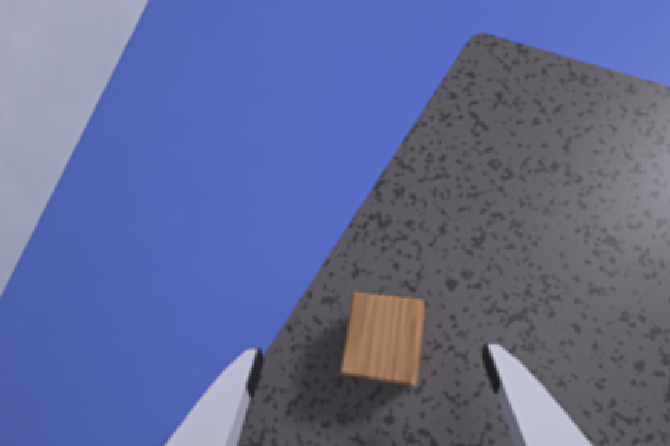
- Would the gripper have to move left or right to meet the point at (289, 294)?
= left
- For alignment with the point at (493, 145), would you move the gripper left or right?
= right
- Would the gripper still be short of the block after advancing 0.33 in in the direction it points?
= Yes
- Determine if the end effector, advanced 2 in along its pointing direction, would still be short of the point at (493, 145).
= Yes
